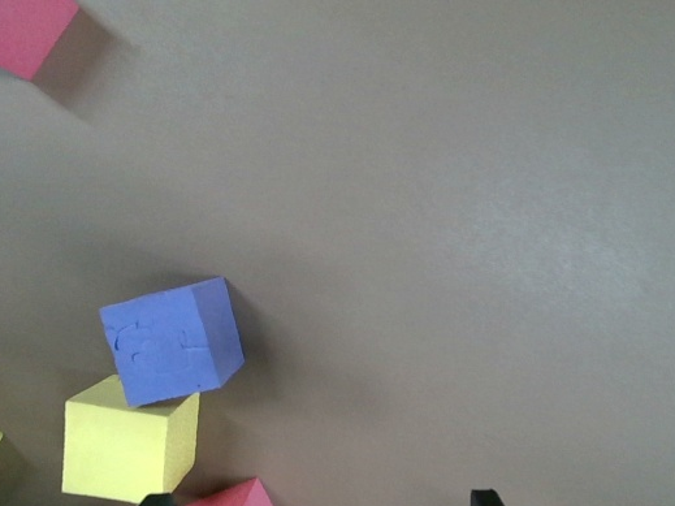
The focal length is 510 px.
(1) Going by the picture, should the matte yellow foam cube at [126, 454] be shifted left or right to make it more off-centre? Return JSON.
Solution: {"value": "left"}
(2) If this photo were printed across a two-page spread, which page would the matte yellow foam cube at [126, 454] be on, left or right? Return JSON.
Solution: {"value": "left"}
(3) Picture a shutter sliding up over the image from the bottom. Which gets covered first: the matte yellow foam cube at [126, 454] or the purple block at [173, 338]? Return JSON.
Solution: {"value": "the matte yellow foam cube"}
